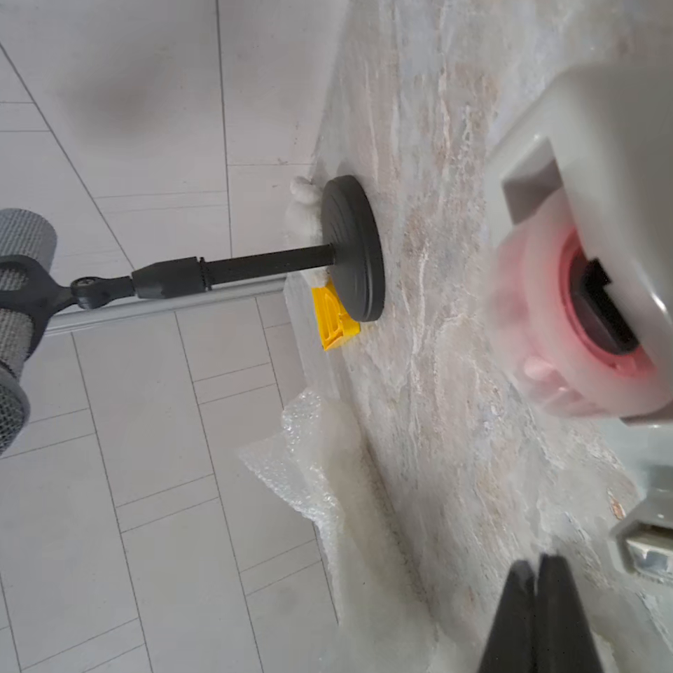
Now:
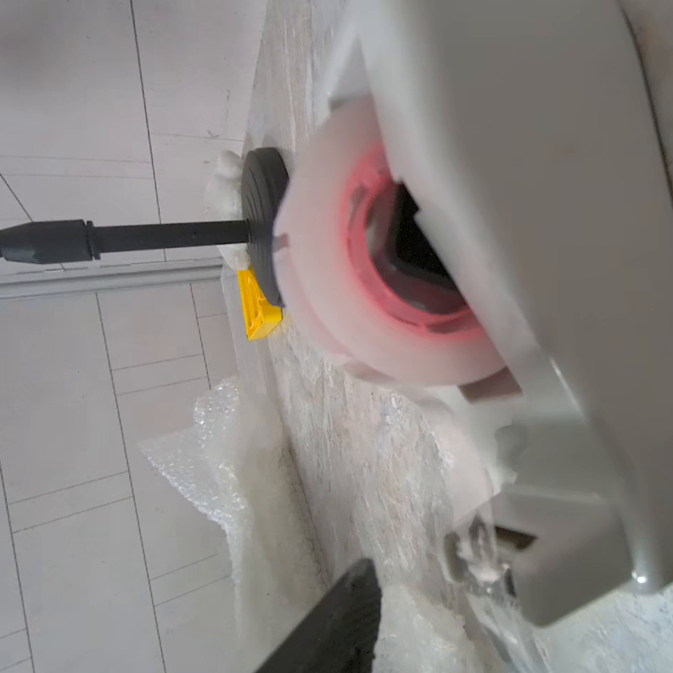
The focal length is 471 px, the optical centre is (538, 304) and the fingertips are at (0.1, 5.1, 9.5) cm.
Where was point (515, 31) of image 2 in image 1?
out of view
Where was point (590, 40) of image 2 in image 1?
out of view
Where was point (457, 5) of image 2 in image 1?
[637, 115]
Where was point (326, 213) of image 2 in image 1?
[545, 286]
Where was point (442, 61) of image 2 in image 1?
[629, 164]
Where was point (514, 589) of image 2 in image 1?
out of view
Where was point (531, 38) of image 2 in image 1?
out of view
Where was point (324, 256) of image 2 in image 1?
[547, 319]
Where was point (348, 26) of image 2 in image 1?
[537, 129]
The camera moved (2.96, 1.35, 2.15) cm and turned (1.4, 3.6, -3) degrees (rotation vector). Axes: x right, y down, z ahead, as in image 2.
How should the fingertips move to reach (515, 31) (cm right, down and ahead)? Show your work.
Match in image 1: out of view, so can't triangulate
Estimated depth: about 8.3 cm
Right of the camera: about -0.4 cm
Down from the camera: about -4.5 cm
From the fingertips = (right, down, depth) - fingertips = (-0.4, -4.5, 8.3) - (0.1, 5.1, 9.5) = (-0.5, -9.6, -1.2) cm
Between the fingers? no
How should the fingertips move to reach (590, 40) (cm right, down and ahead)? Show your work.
Match in image 1: out of view, so can't triangulate
Estimated depth: about 9.1 cm
Right of the camera: about 1.0 cm
Down from the camera: about -4.8 cm
From the fingertips = (right, down, depth) - fingertips = (1.0, -4.8, 9.1) - (0.1, 5.1, 9.5) = (0.9, -9.9, -0.4) cm
Between the fingers? no
